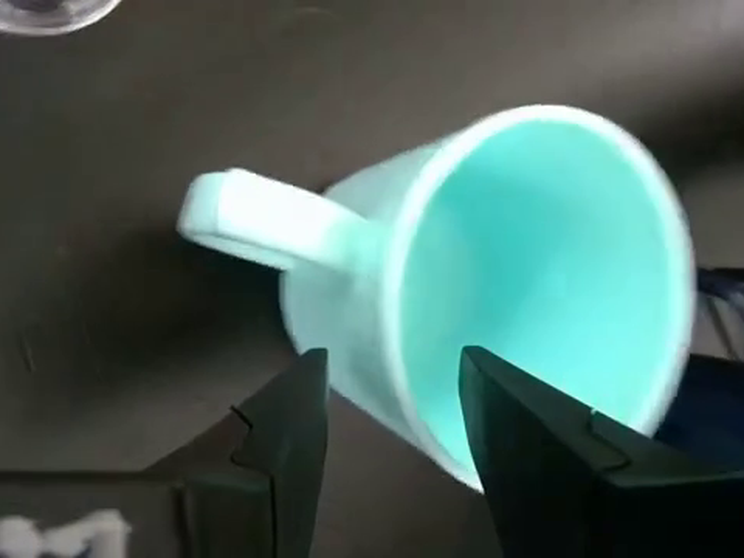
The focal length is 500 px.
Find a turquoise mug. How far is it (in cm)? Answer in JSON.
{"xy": [499, 242], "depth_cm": 17.1}
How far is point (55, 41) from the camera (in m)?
0.15
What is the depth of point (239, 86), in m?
0.17
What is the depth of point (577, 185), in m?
0.14
